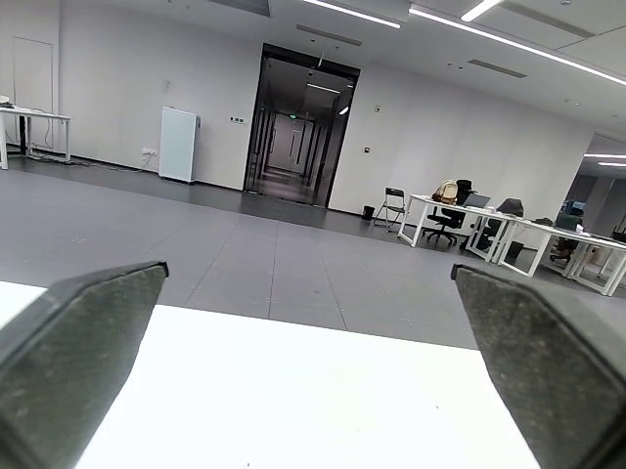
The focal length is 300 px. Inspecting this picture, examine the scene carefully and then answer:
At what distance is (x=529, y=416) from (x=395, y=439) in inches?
10.96

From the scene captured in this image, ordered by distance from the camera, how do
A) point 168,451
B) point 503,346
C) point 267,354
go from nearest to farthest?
point 503,346 < point 168,451 < point 267,354

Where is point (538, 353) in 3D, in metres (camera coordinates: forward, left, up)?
(0.069, -0.053, -0.024)

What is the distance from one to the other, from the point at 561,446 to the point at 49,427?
0.113 m

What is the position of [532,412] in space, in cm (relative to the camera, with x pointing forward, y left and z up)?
(7.2, -5.4, -3.9)

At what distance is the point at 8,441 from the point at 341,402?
321 mm

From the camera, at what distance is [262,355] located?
14.64 inches

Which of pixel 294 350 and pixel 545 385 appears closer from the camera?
pixel 545 385

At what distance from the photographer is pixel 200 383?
31.6 cm

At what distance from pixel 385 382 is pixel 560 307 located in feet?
1.139

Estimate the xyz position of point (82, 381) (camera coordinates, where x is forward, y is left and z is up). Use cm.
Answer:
(7.0, 5.4, -3.1)

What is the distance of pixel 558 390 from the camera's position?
0.216 ft

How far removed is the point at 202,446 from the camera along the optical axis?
0.256 m

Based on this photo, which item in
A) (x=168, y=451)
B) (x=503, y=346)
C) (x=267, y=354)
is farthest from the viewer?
(x=267, y=354)

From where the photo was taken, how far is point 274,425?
290 mm

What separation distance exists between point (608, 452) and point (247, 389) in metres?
0.314

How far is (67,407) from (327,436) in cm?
27.4

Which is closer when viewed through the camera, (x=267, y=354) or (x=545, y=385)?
(x=545, y=385)

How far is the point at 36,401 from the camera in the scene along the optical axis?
60 mm

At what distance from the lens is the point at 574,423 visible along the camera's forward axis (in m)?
0.063

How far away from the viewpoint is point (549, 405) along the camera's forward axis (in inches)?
2.67

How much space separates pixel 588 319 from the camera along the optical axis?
6.5cm

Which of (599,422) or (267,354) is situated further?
(267,354)
